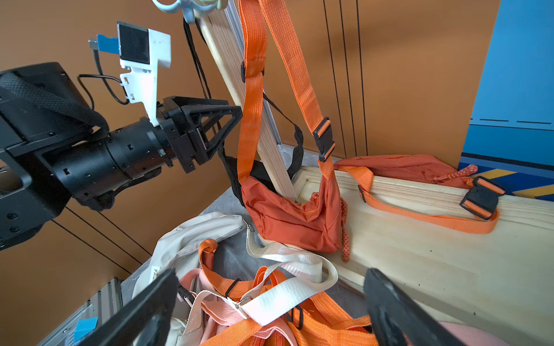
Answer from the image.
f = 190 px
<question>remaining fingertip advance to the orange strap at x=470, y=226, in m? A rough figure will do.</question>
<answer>0.21 m</answer>
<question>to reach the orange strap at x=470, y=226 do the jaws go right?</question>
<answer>yes</answer>
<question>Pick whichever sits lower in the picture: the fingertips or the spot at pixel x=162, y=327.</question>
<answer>the spot at pixel x=162, y=327</answer>
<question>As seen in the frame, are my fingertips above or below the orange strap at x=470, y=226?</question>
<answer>below</answer>
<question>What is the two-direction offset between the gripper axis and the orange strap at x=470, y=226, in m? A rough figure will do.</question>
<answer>0.35 m right, then 0.15 m down</answer>
